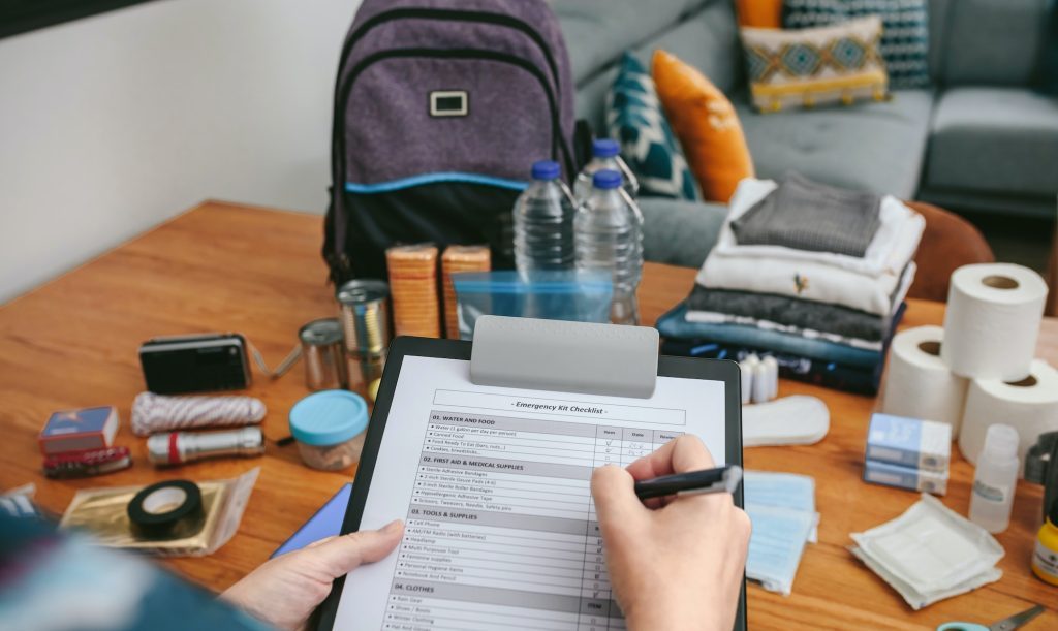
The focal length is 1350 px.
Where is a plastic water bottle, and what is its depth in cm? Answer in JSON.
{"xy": [612, 241], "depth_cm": 172.4}
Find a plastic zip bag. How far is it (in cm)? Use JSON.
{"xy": [532, 295], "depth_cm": 155.9}
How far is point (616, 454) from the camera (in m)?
1.20
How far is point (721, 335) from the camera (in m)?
1.65
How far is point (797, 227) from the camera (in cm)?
166.8
